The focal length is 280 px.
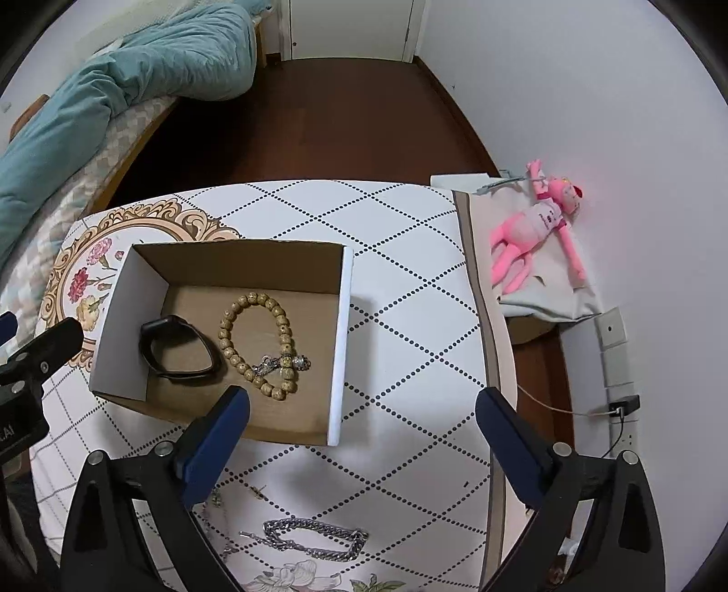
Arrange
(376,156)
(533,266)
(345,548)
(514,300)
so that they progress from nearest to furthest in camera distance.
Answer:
(345,548) → (514,300) → (533,266) → (376,156)

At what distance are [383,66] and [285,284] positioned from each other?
1.912 m

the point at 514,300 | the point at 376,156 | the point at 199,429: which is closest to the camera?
the point at 199,429

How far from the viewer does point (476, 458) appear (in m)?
0.194

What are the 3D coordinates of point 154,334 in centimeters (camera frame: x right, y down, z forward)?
(-16.8, 2.1, 18.3)

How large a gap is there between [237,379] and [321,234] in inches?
5.85

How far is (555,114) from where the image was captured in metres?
0.486

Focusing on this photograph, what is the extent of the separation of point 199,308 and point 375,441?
0.183 meters

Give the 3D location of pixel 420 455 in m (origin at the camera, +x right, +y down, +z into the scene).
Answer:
(0.044, 0.112, 0.194)

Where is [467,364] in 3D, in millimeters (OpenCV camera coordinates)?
(88, 46, 223)

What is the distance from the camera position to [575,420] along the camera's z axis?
0.542 meters

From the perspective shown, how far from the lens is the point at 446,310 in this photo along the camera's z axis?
9.40 inches

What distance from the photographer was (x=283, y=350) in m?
0.208

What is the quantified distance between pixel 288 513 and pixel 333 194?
0.296 metres

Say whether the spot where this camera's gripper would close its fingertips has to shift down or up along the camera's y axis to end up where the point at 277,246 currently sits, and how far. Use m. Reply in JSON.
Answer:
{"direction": "up", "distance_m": 0.077}

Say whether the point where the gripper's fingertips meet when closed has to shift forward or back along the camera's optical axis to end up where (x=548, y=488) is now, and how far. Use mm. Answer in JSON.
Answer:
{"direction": "back", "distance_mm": 76}

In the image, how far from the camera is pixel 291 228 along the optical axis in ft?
0.846

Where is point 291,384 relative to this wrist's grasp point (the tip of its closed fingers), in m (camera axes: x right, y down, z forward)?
(-0.053, 0.019, 0.070)

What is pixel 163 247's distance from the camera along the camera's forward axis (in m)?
0.168

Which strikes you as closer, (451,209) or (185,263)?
(185,263)

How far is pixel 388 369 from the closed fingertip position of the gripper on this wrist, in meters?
0.090

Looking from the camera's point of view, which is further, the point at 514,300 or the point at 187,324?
the point at 514,300

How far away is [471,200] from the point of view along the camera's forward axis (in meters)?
0.307

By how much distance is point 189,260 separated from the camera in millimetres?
186

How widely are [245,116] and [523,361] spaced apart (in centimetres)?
145.7

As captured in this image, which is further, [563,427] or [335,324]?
[563,427]

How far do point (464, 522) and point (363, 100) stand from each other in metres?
1.498
